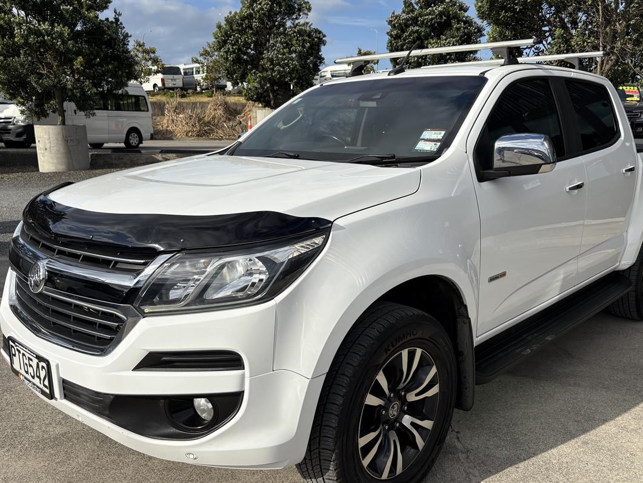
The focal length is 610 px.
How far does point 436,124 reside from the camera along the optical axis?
2954 millimetres

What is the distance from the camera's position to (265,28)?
1865 cm

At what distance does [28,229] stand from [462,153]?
188 centimetres

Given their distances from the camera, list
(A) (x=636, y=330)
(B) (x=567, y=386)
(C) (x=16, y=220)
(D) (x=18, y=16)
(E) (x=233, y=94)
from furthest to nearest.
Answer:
(E) (x=233, y=94) > (D) (x=18, y=16) > (C) (x=16, y=220) > (A) (x=636, y=330) > (B) (x=567, y=386)

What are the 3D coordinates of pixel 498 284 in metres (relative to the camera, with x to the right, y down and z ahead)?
(0.84, 0.20, 2.84)

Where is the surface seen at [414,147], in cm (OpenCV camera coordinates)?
(45, -45, 289)

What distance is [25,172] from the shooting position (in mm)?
13406

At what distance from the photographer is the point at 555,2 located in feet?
28.7

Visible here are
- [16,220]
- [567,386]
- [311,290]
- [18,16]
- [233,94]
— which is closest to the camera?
[311,290]

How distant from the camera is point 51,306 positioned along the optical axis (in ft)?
7.51

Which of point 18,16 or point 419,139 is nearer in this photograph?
point 419,139

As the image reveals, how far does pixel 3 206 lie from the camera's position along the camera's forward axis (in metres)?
9.49

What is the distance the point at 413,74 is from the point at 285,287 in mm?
2022

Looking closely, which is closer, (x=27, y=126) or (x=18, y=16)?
(x=18, y=16)

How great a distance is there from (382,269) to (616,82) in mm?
9636

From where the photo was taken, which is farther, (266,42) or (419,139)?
(266,42)

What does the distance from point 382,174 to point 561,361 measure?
7.20ft

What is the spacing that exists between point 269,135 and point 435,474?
7.01ft

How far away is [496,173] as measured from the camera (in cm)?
276

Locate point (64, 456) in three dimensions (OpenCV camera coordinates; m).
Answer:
(-1.19, 0.99, 2.85)

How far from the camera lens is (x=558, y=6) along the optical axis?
9.04 meters

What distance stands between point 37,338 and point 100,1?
11.8 metres

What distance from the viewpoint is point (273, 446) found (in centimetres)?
198
